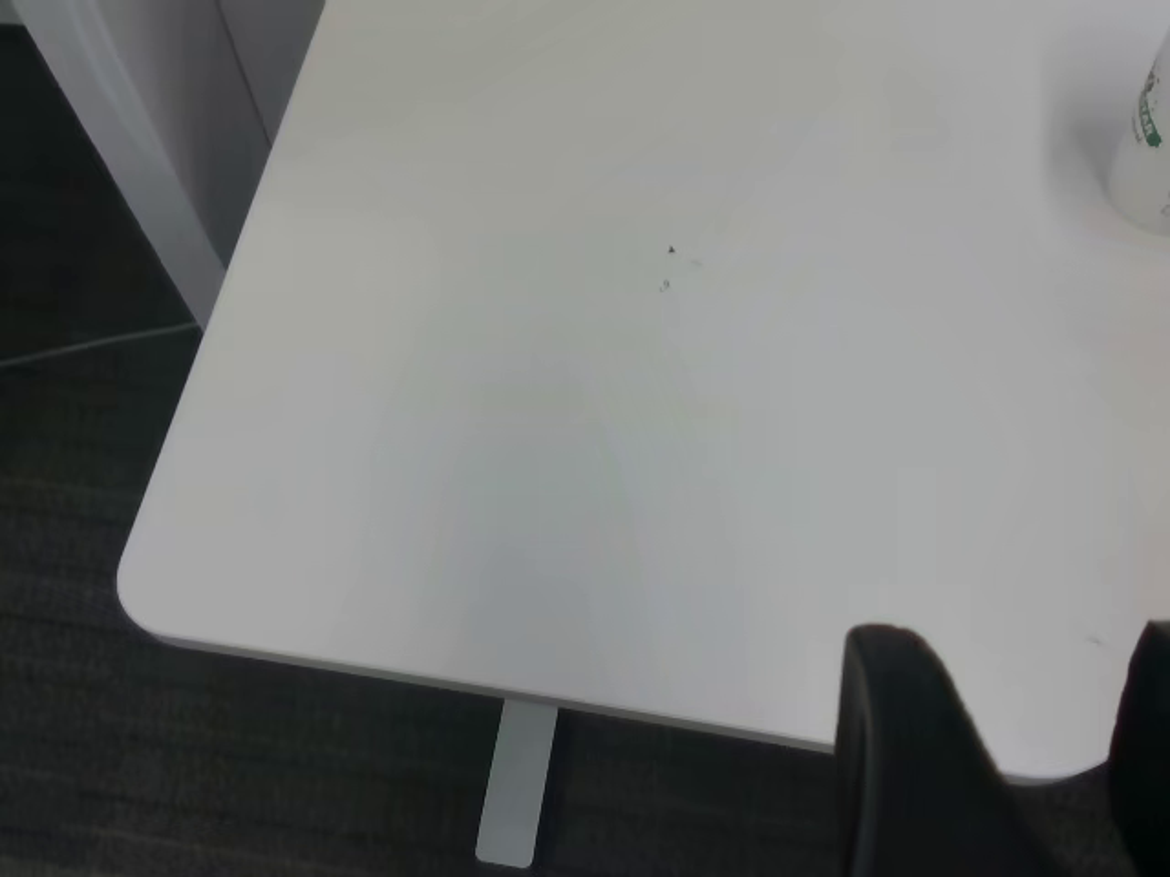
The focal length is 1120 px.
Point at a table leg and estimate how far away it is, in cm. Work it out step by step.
Pixel: (509, 821)
Edge pixels: (489, 779), (543, 788)
Span in pixels = sqrt((543 - 489)^2 + (788 - 779)^2) = 55 px
True span ≈ 6.6 cm
Depth = focal length * true span / span in pixels = 1120 * 6.6 / 55 = 134.4 cm
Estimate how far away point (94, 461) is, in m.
1.582
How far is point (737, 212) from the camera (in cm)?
58.3
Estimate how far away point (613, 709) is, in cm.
47.8
